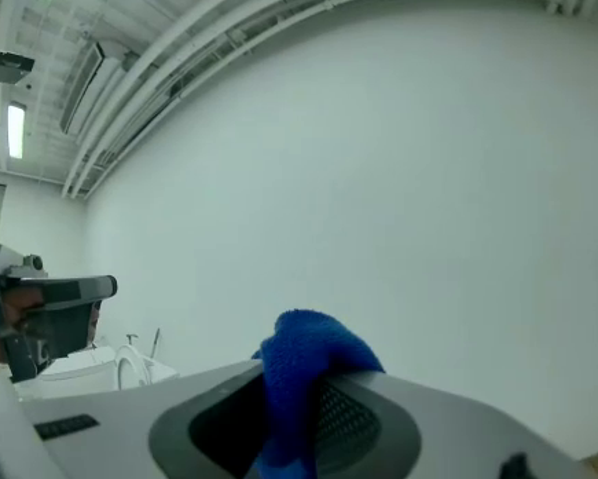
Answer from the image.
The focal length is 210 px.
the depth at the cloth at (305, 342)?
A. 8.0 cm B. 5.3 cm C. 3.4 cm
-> A. 8.0 cm
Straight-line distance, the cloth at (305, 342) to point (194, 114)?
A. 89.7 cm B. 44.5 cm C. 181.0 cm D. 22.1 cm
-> C. 181.0 cm
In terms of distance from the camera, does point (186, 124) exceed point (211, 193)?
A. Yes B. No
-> A. Yes
